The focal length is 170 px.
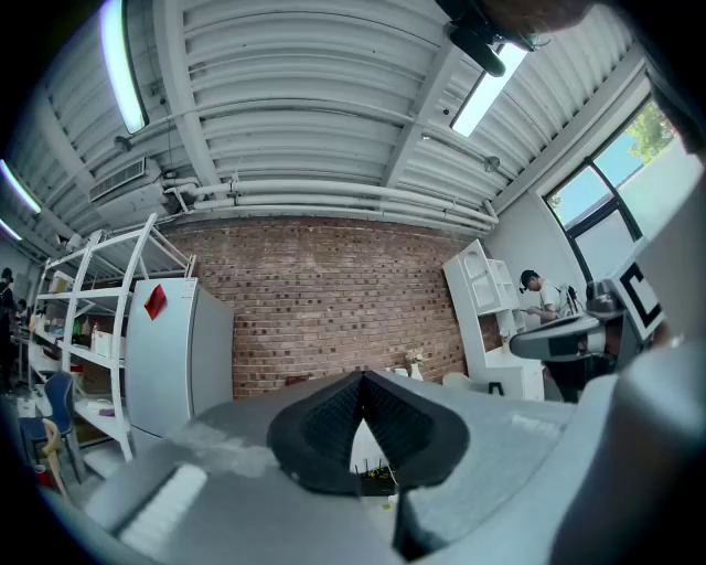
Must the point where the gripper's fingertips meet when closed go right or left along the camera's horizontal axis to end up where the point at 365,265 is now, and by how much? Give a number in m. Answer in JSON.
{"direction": "right", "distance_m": 0.075}

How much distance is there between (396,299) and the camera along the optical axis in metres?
1.564

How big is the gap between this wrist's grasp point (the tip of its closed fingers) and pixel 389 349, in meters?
1.381

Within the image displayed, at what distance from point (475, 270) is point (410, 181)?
4.133 feet

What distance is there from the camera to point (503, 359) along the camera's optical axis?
4.916 ft

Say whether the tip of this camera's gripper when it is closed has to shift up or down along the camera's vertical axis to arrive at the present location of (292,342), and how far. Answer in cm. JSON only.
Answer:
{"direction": "down", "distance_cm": 39.4}

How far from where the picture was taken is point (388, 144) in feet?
4.331

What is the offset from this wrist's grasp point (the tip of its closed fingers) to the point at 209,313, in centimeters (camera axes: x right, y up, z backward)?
(-87.5, -11.1, -66.6)

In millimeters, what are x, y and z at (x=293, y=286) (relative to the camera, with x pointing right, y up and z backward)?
(-550, -5, -1390)

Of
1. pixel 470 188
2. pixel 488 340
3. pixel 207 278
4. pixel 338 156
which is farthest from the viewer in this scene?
pixel 470 188

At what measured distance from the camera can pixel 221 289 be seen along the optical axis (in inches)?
48.07

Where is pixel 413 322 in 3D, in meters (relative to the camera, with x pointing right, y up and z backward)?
(0.528, -0.351, -1.511)

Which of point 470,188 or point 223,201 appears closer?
point 223,201

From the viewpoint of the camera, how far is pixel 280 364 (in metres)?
1.137

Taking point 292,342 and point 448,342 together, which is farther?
point 448,342

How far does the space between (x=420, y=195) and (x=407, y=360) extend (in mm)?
1617

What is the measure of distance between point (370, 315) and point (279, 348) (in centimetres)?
79.8

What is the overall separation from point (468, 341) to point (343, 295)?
1.305 m

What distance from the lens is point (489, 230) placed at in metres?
2.063

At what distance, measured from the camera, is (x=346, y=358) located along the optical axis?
4.164 ft

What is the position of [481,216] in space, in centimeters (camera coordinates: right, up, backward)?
(165.3, 92.1, -181.9)

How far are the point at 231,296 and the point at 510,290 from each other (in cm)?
307.5

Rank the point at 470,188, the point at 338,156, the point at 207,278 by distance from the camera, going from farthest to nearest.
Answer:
the point at 470,188 → the point at 338,156 → the point at 207,278

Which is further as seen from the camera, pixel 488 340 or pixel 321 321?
pixel 488 340

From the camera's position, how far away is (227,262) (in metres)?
1.321

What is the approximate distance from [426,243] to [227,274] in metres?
2.181

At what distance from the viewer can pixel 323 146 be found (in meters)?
1.314
